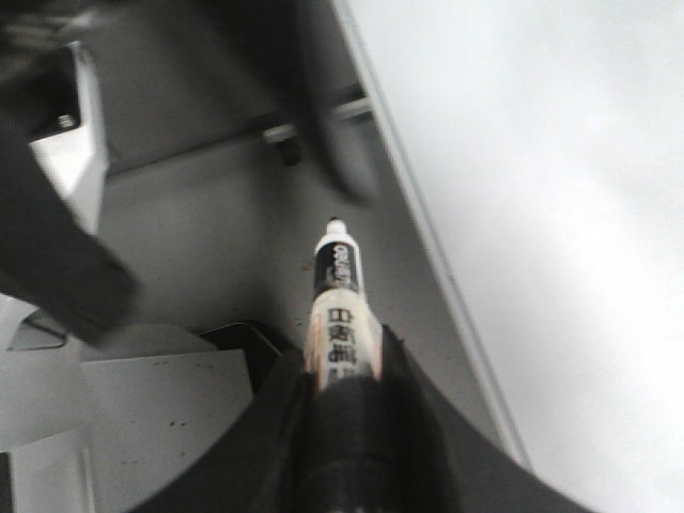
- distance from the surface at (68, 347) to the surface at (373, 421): 539 mm
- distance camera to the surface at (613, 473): 317 mm
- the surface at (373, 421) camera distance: 83 mm
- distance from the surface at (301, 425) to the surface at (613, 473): 308 mm
